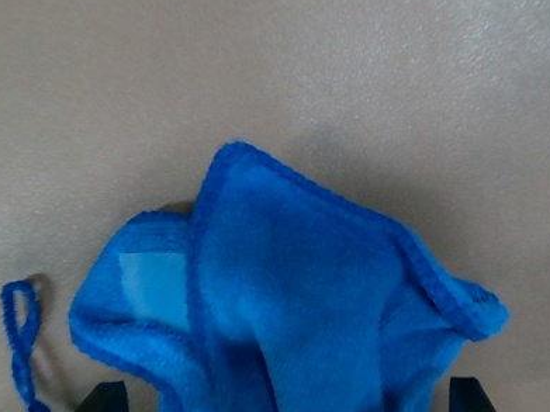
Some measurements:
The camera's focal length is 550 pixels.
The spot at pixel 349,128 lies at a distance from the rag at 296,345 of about 6.2cm.
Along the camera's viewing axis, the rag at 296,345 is 13.7cm out.
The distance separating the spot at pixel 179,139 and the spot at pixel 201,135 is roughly 0.7cm.
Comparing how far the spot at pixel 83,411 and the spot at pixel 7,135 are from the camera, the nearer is the spot at pixel 83,411.
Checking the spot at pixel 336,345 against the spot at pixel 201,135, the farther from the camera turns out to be the spot at pixel 201,135.
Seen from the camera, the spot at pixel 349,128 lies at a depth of 15.5cm.
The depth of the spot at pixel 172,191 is 16.5cm.
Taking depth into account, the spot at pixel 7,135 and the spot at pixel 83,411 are 8.6cm apart.
